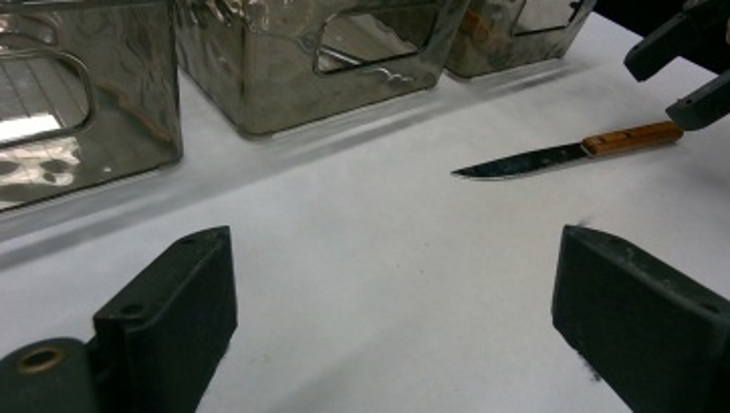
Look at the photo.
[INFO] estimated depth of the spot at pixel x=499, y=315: 0.180 meters
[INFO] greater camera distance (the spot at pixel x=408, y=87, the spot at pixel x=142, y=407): the spot at pixel x=408, y=87
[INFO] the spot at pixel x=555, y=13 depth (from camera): 0.333 meters
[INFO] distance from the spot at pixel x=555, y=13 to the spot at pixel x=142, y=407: 0.368 meters
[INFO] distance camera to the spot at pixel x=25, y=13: 0.124 meters
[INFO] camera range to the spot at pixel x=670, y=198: 0.274 meters
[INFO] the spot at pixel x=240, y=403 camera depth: 0.134 meters
